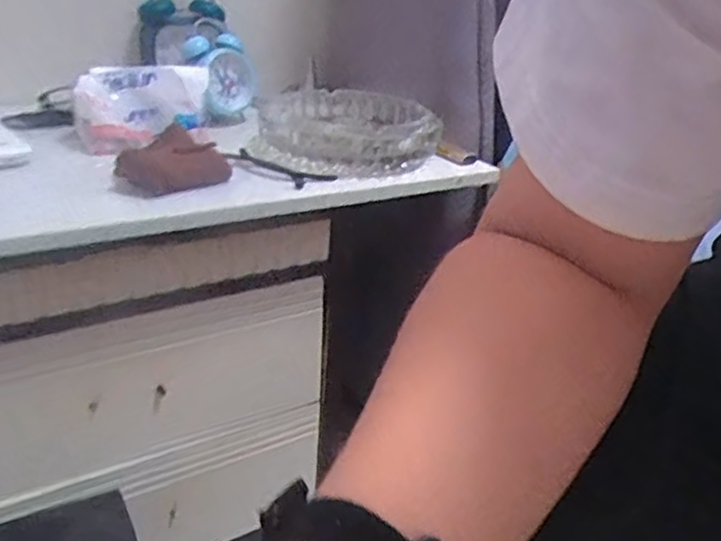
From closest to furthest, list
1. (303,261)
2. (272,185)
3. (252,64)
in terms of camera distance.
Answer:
(272,185) < (303,261) < (252,64)

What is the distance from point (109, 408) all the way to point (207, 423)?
0.109 metres

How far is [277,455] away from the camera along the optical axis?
0.773m

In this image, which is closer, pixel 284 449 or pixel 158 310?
pixel 158 310

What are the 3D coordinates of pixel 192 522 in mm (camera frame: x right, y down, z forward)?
(-183, 275, 740)

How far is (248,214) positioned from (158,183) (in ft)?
0.293

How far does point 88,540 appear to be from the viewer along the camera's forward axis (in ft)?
1.895

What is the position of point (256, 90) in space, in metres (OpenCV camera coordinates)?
(-0.126, -0.217, 0.820)

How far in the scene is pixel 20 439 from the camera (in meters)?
0.595

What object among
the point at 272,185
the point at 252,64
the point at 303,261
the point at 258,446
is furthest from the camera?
the point at 252,64

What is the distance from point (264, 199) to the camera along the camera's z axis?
0.590 meters

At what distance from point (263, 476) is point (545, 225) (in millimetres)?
566

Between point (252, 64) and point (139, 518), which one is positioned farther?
point (252, 64)

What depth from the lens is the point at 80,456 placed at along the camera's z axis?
637 millimetres

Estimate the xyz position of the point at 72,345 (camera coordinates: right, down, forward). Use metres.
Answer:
(-0.248, 0.064, 0.584)

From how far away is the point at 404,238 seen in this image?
743mm

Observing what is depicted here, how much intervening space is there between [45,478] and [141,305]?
18.6 centimetres

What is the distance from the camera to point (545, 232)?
0.998 feet

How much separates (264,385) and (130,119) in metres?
0.304

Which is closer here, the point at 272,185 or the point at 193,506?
the point at 272,185

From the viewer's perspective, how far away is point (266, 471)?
0.773 m

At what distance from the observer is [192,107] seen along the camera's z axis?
73.4 centimetres

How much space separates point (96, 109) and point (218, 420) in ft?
1.088
